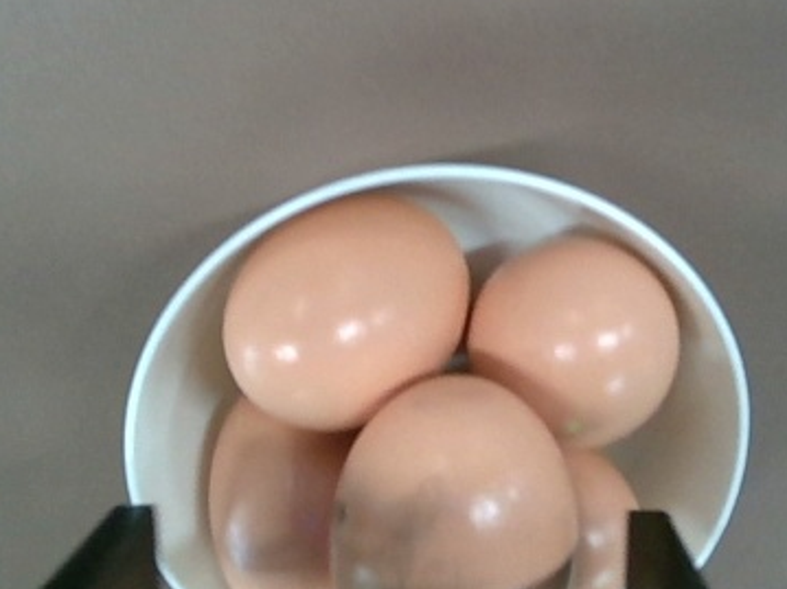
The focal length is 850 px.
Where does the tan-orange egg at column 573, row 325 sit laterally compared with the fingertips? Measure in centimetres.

About 3.3cm to the right, I think.

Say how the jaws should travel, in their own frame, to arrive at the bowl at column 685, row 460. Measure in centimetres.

Head 6.0cm to the right, 0.7cm up and 1.8cm forward.

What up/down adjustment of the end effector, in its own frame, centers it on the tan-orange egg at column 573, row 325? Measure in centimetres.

Go 4.1cm up.

